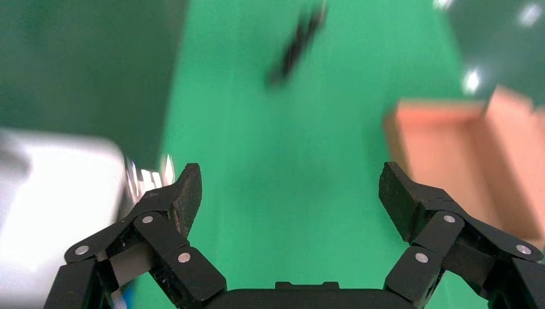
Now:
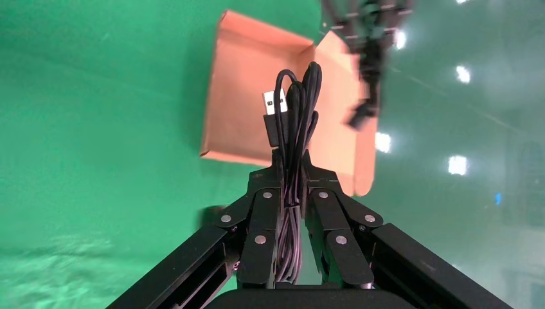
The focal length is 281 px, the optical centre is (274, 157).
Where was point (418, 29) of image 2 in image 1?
out of view
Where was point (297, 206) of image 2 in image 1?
moved
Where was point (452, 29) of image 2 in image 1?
out of view
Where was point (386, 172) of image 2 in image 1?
out of view
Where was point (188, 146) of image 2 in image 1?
hidden
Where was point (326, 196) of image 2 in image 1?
on the gripper
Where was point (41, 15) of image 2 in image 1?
[256, 113]
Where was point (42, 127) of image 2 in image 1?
[279, 213]
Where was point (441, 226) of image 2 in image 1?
out of view
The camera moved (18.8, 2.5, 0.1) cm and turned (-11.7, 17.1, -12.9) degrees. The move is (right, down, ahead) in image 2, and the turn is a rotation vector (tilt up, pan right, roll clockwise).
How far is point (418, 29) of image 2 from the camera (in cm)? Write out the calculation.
Same point in image 1: out of view, so can't triangulate
Estimated depth ≈ 70.7 cm
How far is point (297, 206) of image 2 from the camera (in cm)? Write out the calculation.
Same point in image 1: it moved, so can't triangulate
Estimated depth ≈ 14.2 cm
